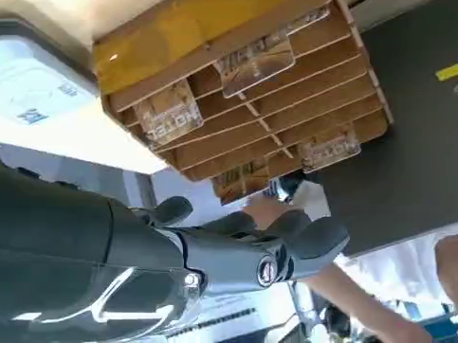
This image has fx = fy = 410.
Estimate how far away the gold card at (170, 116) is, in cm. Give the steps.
Actual size ≈ 4.1 cm
Endpoints: (158, 92), (180, 135)
Size in pixels = √((180 - 158)² + (135 - 92)²) = 48 px
Distance = focal length · actual size / size in pixels = 410 · 4.1 / 48 = 35.0 cm
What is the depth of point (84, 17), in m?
0.33
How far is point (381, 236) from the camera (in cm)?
35.7
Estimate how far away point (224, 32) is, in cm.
30.8
